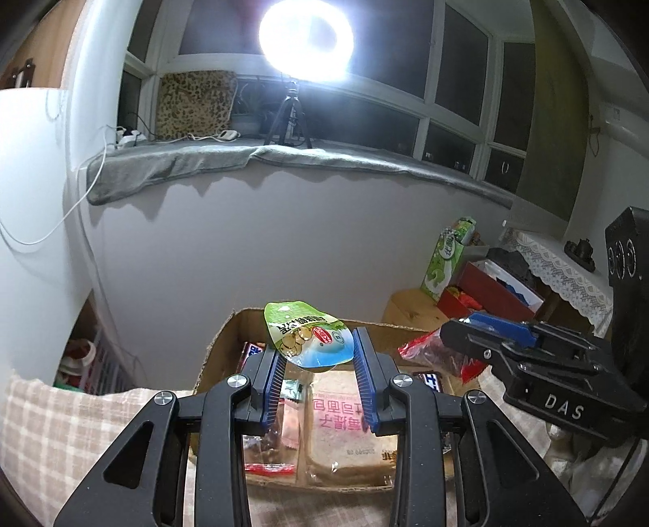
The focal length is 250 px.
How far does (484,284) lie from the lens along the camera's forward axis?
0.706 meters

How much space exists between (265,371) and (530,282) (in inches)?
43.98

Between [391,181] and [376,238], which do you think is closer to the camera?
[391,181]

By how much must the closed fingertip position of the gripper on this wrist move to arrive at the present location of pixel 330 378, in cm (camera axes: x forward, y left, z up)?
(9.2, -1.0, -6.9)

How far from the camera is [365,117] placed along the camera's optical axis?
4.046 feet

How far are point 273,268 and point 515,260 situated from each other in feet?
3.359

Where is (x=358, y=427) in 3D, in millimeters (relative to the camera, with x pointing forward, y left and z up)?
(182, -33, -135)

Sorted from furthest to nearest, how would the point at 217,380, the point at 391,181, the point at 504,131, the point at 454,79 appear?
the point at 504,131, the point at 454,79, the point at 391,181, the point at 217,380

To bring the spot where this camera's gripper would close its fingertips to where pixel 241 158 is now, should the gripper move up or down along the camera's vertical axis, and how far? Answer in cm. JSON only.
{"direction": "up", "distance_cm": 26.9}

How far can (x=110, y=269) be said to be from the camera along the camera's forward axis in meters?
0.474

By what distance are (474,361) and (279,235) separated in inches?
21.19

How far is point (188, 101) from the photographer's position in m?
0.824

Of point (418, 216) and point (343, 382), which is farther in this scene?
point (418, 216)

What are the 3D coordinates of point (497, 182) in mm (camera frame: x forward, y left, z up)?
(1684, -1549, 763)

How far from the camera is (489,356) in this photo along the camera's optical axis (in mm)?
108

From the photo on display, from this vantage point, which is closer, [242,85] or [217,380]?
[217,380]

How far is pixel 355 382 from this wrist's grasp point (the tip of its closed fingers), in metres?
0.124

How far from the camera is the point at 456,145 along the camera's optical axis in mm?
1527

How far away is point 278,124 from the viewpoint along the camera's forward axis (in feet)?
1.971

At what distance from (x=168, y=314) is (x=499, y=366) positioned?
72.5cm

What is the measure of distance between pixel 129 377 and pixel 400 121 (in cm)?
189.9

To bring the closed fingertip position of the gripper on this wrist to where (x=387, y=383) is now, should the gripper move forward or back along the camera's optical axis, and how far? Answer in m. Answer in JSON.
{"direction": "back", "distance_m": 0.050}

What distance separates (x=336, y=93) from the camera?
1.104 m

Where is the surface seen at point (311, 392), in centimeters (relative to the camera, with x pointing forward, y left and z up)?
(20.6, 0.8, -11.1)

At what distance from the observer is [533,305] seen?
1.982 ft

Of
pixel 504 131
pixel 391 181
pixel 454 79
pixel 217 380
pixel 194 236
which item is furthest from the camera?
pixel 504 131

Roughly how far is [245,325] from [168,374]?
2.301 ft
